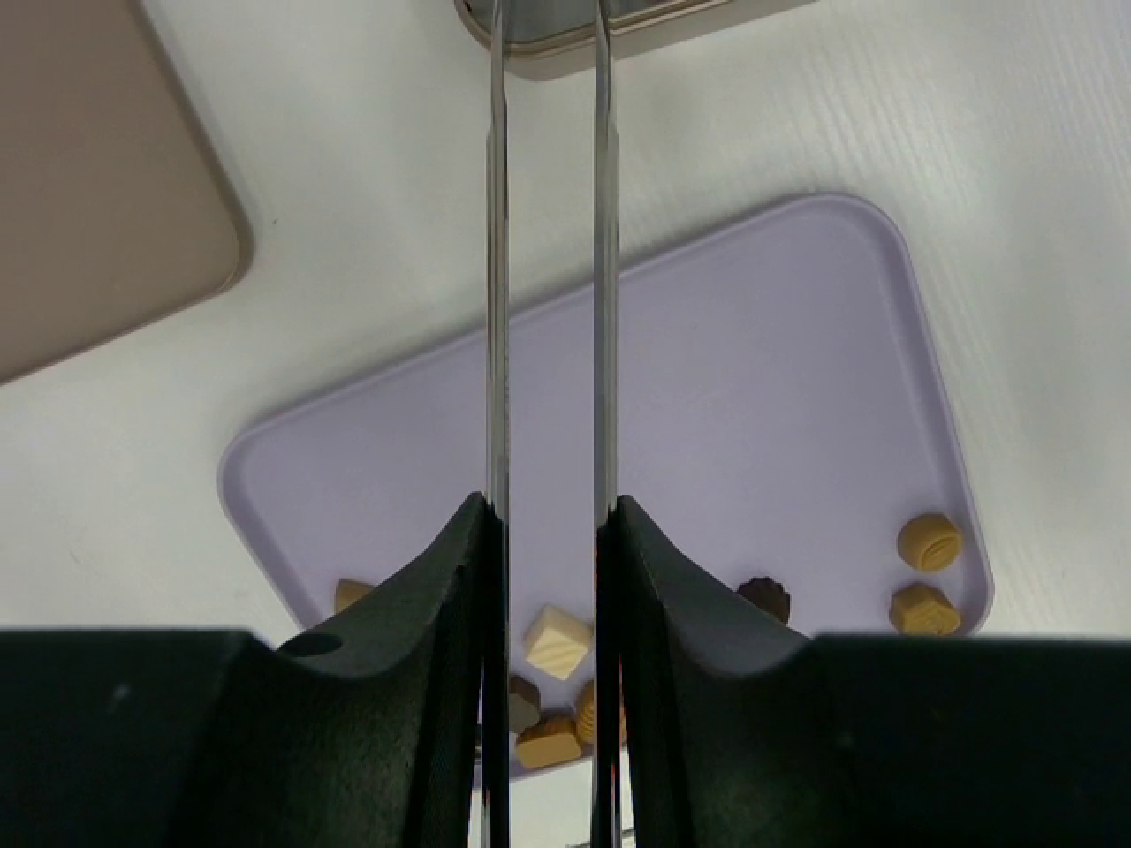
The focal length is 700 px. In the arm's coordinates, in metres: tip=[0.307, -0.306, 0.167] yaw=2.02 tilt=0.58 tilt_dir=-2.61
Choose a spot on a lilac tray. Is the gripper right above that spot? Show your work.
Lilac tray: pixel (787, 433)
Spot straight below the gripper: (574, 366)
Offset right in the picture ≈ 0.090 m
Offset up in the picture ≈ -0.029 m
Picture right, in the arm's axes = (cos(yaw), sin(yaw)) = (cos(2.02), sin(2.02)) = (-0.434, 0.901)
Picture up, in the arm's axes = (-sin(yaw), cos(yaw)) = (-0.901, -0.434)
Move = offset right * picture right + offset up * picture up = 0.090 * (-0.434, 0.901) + (-0.029) * (-0.901, -0.434) = (-0.013, 0.094) m
Goal = tip + move = (0.307, -0.306) + (-0.013, 0.094) = (0.294, -0.212) m
Distance to move = sqrt((-0.013)^2 + 0.094^2) = 0.095 m
Lined up (within 0.02 m)? 0.095 >= 0.02, so no
